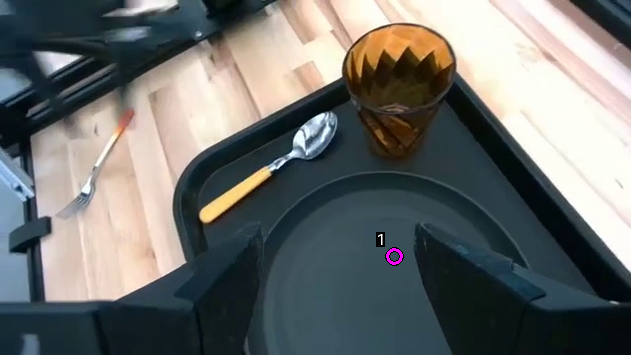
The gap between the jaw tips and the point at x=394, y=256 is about 22.0 centimetres.
